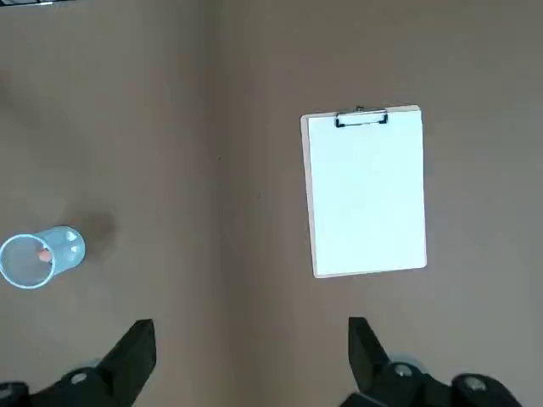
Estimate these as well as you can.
More than 33 inches between the camera and the point at (75, 197)? -> No
If I'm looking through this camera, how far away is the point at (347, 147)? (in inches) -> About 23.6 inches
Please determine how far apart the point at (347, 147) and the point at (174, 291) are. (in inches) -> About 16.7 inches
What's the depth of the point at (203, 30) in this frame? (in inches) -> About 22.8 inches
What depth does the camera see the point at (161, 264) at? (in inches) -> About 24.5 inches
